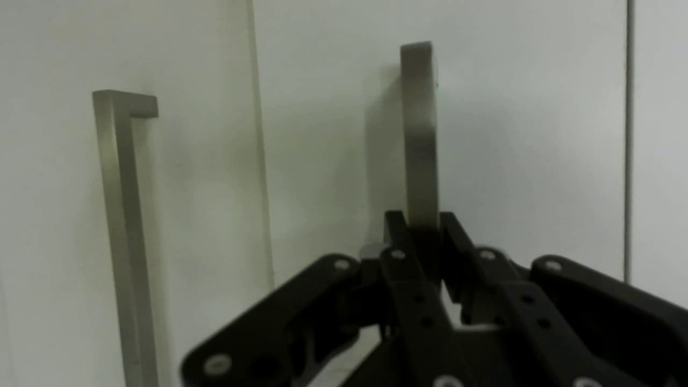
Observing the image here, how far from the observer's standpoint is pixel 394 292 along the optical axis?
101 millimetres

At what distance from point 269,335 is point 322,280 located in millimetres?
25

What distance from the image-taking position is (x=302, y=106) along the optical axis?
18.5 cm

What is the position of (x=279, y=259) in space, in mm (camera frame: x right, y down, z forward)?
(-33, 32, 195)

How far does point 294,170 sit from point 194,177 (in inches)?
3.30

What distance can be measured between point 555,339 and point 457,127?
110 millimetres

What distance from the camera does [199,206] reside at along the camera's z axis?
9.49 inches

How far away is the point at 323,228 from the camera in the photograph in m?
0.19

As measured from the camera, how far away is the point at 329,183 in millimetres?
186

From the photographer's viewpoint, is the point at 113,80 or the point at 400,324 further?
the point at 113,80

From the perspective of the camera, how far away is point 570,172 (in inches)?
6.51

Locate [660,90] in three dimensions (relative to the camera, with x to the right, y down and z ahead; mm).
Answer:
(125, -42, 157)

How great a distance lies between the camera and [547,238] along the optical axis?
0.17 metres

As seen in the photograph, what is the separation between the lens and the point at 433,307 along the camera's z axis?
0.308 ft

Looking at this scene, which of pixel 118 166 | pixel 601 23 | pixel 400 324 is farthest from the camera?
pixel 118 166

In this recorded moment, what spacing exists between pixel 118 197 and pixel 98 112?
48 mm

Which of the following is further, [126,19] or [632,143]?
[126,19]

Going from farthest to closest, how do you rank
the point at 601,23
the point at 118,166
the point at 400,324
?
the point at 118,166, the point at 601,23, the point at 400,324

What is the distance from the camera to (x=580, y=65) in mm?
160

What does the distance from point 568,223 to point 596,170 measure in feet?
0.08

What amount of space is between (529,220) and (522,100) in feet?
0.17

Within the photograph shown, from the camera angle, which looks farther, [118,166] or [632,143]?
[118,166]

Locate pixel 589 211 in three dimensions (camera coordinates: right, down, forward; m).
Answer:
(0.102, 0.007, 0.166)
